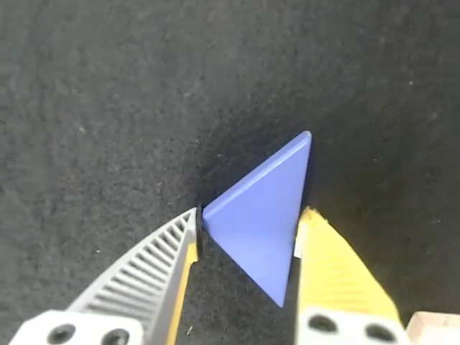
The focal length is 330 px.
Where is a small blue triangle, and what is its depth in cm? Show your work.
Position in the image: (251, 221)
Edges: (210, 204), (297, 219)
Size in the image = sqrt((297 - 210)**2 + (219 - 204)**2) = 88 px
Physical size ~ 3.2 cm
Depth = focal length * physical size / size in the image = 330 * 3.2 / 88 = 12.0 cm
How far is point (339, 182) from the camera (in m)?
0.123
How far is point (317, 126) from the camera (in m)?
0.116
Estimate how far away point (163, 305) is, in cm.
8.3
